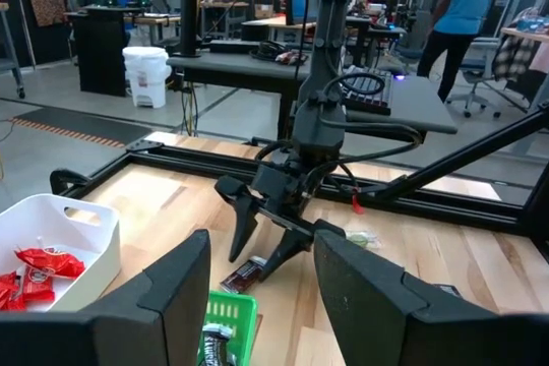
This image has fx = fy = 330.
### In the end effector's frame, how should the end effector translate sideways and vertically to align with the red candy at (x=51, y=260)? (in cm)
left by 23.3 cm, then down by 16.5 cm

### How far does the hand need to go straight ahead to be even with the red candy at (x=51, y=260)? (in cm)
24.5 cm

